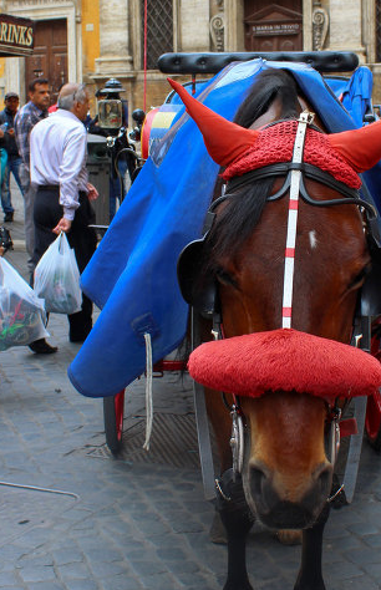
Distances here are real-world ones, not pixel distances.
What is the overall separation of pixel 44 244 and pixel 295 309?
4.76m

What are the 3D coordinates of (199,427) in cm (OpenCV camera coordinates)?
(3, 42, 297)

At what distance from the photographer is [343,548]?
3.64 metres

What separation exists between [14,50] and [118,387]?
11.7 metres

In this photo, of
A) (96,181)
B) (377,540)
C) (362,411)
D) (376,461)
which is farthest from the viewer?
(96,181)

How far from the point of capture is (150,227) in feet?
11.1

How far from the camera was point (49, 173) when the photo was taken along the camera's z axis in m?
6.53

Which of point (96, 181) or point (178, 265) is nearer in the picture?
point (178, 265)

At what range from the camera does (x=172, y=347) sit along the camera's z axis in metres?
3.28

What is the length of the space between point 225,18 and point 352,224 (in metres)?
18.7

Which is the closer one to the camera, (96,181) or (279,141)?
(279,141)

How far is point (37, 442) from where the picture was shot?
4874mm

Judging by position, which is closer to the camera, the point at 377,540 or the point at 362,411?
the point at 362,411

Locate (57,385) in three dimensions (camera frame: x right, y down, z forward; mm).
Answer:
(-840, 568, 5926)

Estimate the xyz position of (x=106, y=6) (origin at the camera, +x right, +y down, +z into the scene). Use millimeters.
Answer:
(-2018, -6878, 21465)

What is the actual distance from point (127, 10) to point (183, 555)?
63.3ft

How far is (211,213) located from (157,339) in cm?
72

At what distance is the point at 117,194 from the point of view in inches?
299

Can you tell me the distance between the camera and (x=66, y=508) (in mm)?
4033

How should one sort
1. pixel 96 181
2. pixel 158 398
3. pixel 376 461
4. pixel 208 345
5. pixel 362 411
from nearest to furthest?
pixel 208 345 → pixel 362 411 → pixel 376 461 → pixel 158 398 → pixel 96 181

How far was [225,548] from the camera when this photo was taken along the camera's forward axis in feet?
11.9

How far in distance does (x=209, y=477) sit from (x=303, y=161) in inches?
42.5

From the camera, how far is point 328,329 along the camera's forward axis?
2403 mm
